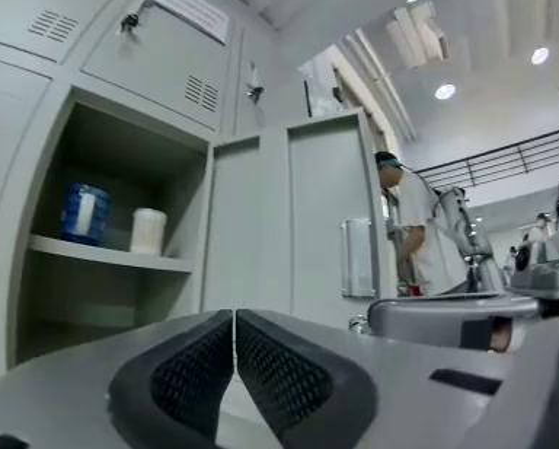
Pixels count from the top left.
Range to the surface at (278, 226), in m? 0.292 m
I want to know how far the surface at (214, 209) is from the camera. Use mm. 347 mm
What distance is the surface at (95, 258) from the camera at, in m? 0.239 m
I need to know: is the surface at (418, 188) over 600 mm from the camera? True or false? true
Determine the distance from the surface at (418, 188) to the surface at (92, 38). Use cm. 143.4 cm
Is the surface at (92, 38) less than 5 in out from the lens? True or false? false
